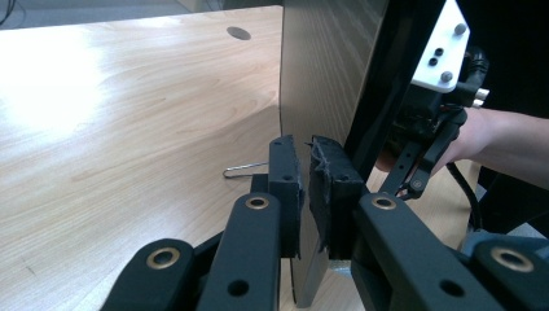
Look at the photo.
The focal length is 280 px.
As for the point at [71, 280] and the point at [7, 170], the farther away is the point at [7, 170].
The z-distance from the camera to the point at [179, 255] is 6.0 cm.
The camera sees the point at [277, 144] at a depth of 11.1 cm.
Comparing how far the point at [22, 222] and the point at [145, 163] are from the camera, the nearer is the point at [22, 222].
The point at [264, 232] has a depth from the camera of 6.4 cm.
The real-world distance between the point at [22, 222] and the point at [7, 170] is approximately 5.5 cm.
